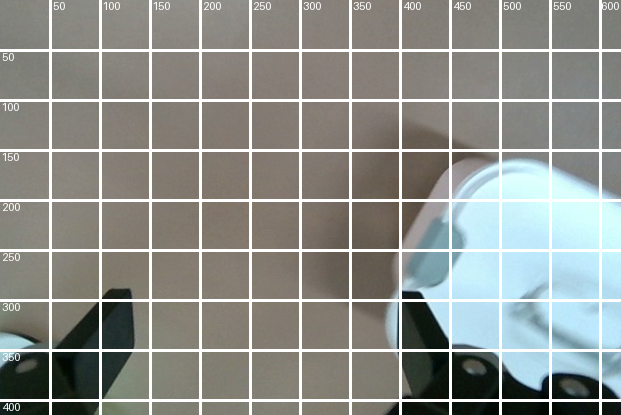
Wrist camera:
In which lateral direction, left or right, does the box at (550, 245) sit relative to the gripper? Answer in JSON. {"result": "right"}
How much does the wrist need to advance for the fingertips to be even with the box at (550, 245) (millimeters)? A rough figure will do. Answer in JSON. {"result_mm": 253}
